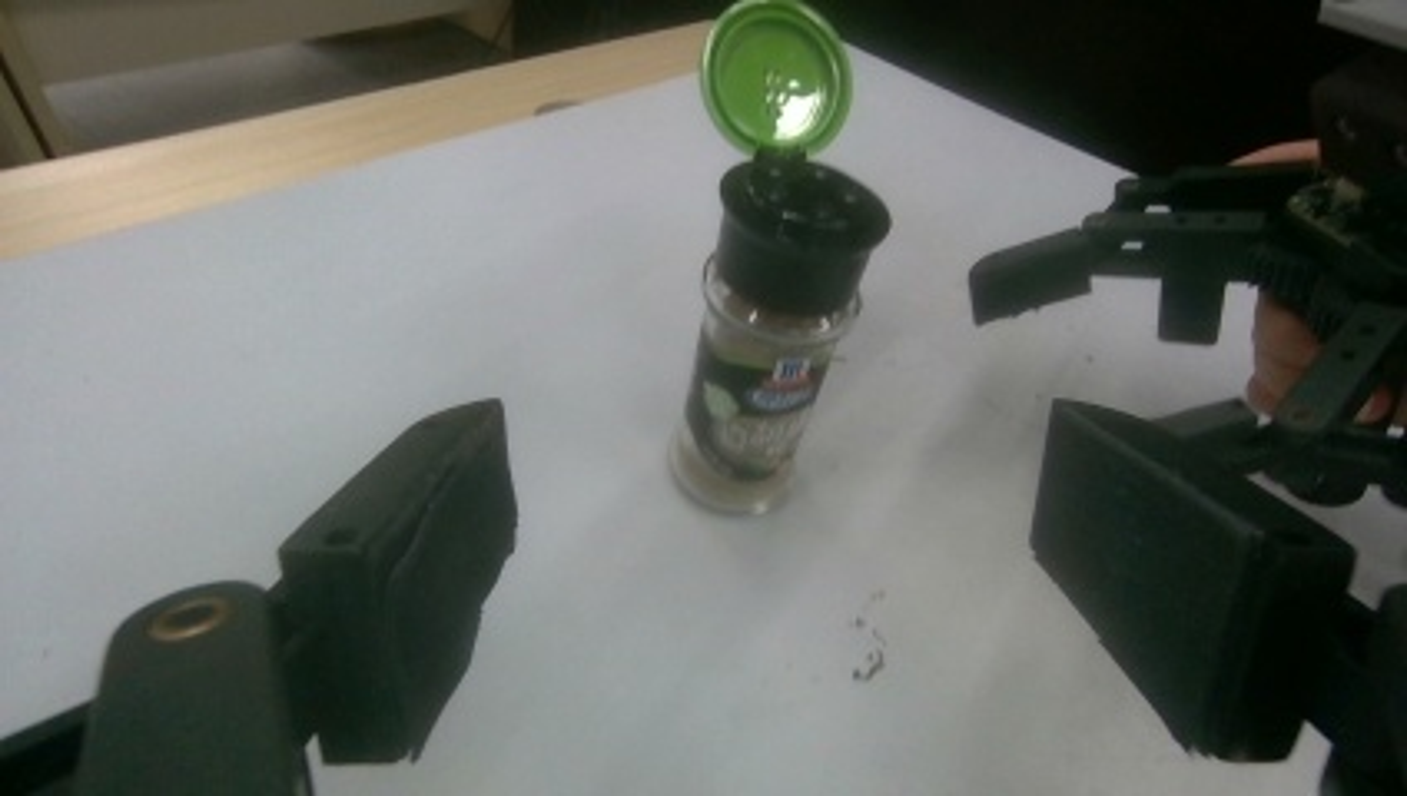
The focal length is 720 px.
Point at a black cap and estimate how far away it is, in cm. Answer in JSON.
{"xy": [804, 233], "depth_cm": 16.0}
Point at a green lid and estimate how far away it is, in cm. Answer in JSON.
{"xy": [774, 74], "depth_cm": 18.7}
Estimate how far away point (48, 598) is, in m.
0.179
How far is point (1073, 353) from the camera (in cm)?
32.6
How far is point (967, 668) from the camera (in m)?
0.208
